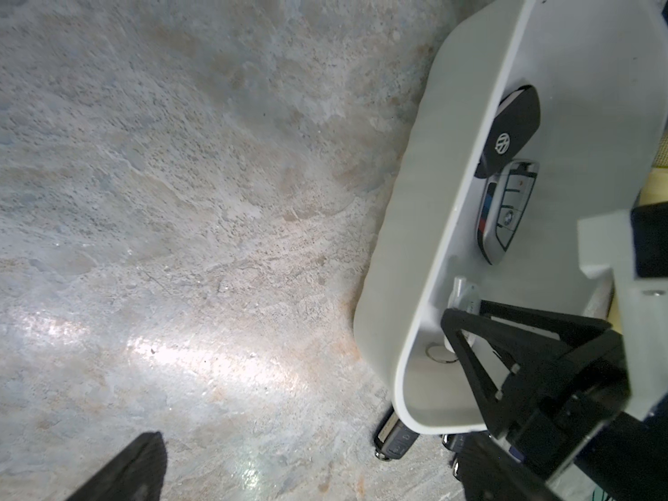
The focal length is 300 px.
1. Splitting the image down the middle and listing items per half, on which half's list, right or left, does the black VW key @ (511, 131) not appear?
left
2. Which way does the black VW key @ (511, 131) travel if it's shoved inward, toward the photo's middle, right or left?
left
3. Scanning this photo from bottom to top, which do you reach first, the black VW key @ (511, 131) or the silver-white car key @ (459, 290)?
the silver-white car key
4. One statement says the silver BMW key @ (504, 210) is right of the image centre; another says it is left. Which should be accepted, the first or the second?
the first
